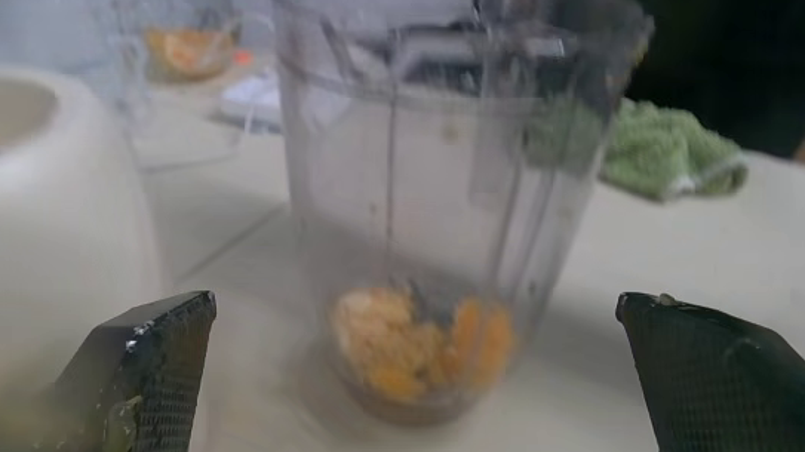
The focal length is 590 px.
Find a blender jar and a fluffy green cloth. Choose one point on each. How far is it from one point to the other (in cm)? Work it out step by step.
Blender jar: at (449, 94), depth ≈ 16.1 cm
Fluffy green cloth: at (664, 156), depth ≈ 49.3 cm
Difference across the image ≈ 23.9 cm
Depth difference = 49.3 - 16.1 = 33.2 cm
Distance = √(difference across the image² + depth difference²) = √(23.9² + 33.2²) = 40.9 cm
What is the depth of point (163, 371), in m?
0.08
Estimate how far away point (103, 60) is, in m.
0.54
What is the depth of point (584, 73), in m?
0.16
